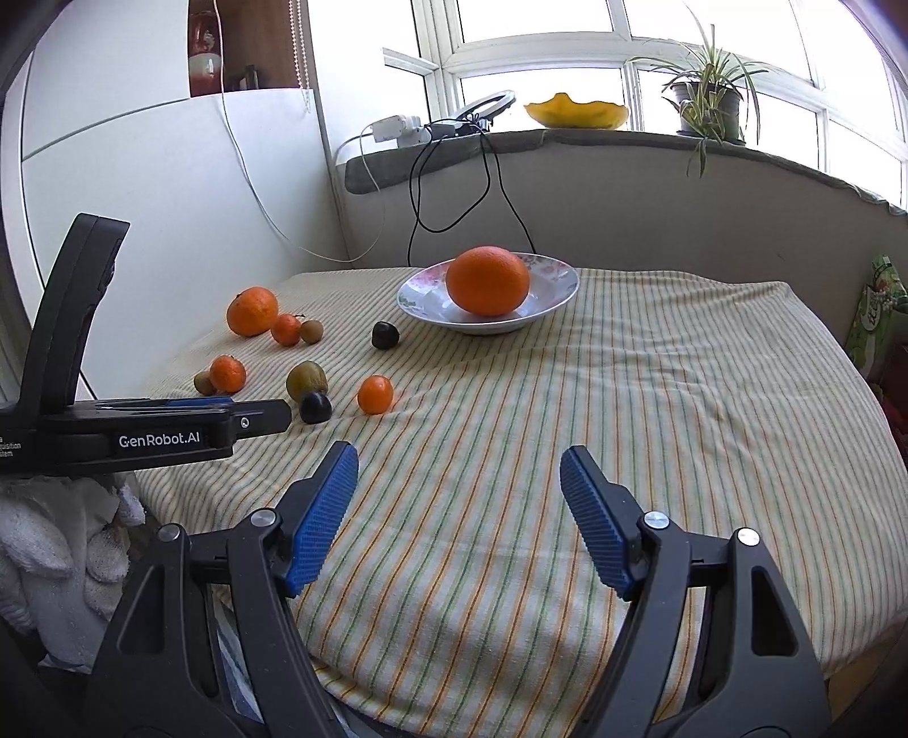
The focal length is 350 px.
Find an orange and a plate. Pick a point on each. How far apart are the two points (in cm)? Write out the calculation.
Orange: at (487, 280), depth ≈ 29.5 cm
Plate: at (424, 298), depth ≈ 35.6 cm
Gap across the image ≈ 6.0 cm
Depth gap = 35.6 - 29.5 = 6.1 cm
Straight-line distance = √(gap across the image² + depth gap²) = √(6.0² + 6.1²) = 8.6 cm
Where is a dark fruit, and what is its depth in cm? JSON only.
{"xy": [386, 336], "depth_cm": 31.2}
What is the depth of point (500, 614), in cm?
11.5
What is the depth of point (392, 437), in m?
0.214
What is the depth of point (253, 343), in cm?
38.2
